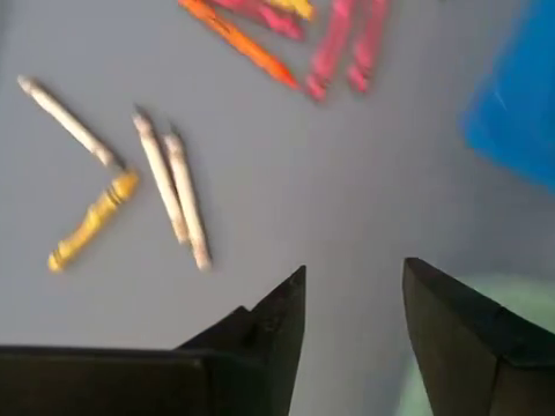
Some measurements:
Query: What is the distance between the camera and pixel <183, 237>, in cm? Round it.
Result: 24
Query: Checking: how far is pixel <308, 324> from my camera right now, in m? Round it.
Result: 0.23
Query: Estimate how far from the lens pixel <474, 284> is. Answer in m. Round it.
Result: 0.20
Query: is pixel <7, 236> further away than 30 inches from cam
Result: no
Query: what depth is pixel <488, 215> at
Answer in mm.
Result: 196
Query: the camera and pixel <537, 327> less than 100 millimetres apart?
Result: yes
